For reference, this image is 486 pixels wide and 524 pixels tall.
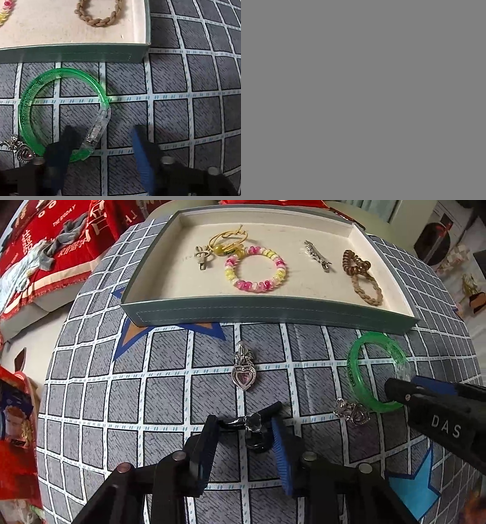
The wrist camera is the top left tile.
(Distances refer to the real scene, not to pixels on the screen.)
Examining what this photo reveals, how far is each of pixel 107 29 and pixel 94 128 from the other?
84mm

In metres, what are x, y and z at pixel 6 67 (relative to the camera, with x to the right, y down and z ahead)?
(-0.103, -0.027, 0.119)

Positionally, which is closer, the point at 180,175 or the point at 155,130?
the point at 180,175

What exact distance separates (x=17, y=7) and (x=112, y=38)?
11.0cm

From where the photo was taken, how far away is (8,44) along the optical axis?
0.393ft

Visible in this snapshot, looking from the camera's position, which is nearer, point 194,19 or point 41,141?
point 41,141

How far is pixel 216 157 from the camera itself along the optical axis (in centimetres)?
12.7

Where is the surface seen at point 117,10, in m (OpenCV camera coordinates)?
(-0.001, -0.080, 0.134)

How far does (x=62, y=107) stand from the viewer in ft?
0.396

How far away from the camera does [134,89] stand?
129 mm

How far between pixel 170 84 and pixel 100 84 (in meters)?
0.059

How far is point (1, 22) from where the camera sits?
4.78 inches

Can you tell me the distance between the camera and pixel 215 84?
13.8 cm

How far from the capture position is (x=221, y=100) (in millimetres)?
136

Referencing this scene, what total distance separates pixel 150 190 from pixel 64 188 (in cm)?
7.7

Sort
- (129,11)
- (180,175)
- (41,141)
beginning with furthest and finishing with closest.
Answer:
(129,11)
(41,141)
(180,175)

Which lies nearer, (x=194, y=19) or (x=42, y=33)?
(x=42, y=33)

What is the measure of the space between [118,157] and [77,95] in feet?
0.190

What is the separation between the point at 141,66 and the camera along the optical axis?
5.20 inches

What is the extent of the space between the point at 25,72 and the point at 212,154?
18.3 centimetres

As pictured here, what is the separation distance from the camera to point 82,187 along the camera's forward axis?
0.113m

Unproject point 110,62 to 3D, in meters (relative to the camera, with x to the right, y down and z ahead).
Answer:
(-0.008, -0.029, 0.130)

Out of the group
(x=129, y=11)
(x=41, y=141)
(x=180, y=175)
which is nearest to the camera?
(x=180, y=175)
